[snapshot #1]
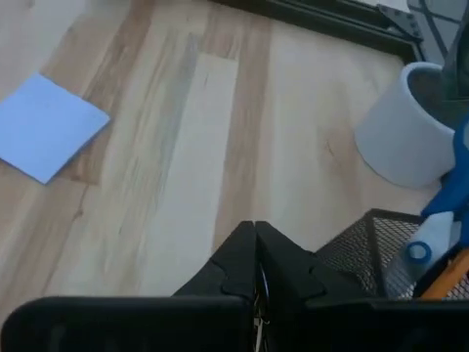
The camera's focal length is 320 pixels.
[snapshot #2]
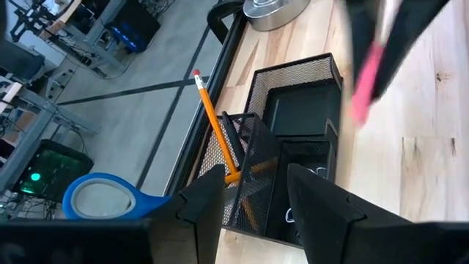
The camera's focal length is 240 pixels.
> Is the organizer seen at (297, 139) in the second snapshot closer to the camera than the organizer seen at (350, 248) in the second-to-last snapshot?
no
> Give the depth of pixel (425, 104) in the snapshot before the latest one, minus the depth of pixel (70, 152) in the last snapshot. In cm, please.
-195 cm
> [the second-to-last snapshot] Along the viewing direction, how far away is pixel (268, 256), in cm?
around 8 cm
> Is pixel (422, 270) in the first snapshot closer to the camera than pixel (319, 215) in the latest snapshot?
no
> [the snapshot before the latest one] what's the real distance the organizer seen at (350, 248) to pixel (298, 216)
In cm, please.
around 10 cm
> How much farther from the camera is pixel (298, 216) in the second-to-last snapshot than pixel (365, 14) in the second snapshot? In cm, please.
13 cm
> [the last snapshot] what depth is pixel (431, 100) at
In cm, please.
around 24 cm
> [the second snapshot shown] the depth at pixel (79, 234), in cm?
around 3 cm
